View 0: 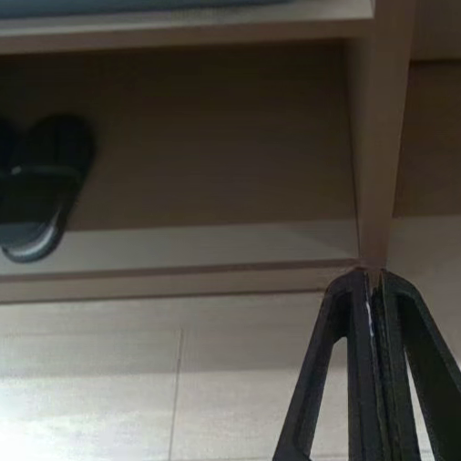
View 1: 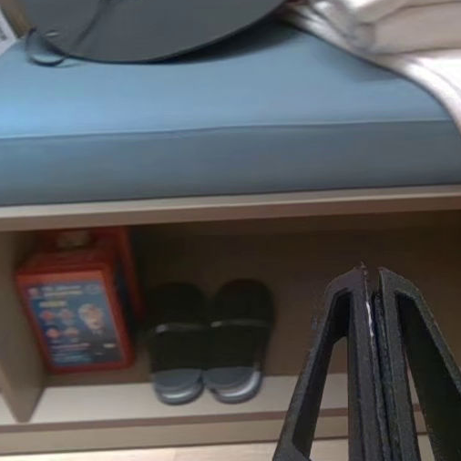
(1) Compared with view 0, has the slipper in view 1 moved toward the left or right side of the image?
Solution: right
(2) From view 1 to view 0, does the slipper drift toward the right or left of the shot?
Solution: left
